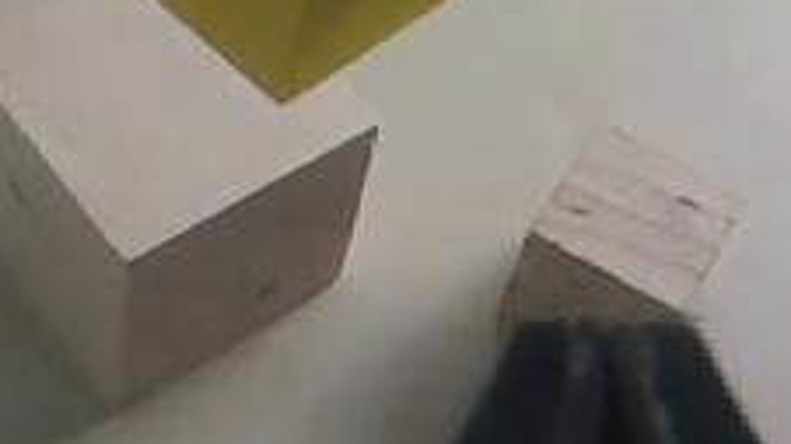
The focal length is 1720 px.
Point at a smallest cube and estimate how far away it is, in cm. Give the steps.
Pixel: (621, 253)
Opposite edges: (539, 221), (699, 301)
Apparent size = sqrt((699 - 539)^2 + (301 - 221)^2) = 179 px
Real size: about 4.9 cm
Depth = focal length * real size / apparent size = 1720 * 4.9 / 179 = 47.1 cm
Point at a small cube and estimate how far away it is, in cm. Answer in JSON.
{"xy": [162, 208], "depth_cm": 41.8}
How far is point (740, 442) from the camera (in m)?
0.098
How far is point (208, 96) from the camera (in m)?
0.442
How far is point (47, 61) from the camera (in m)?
0.437
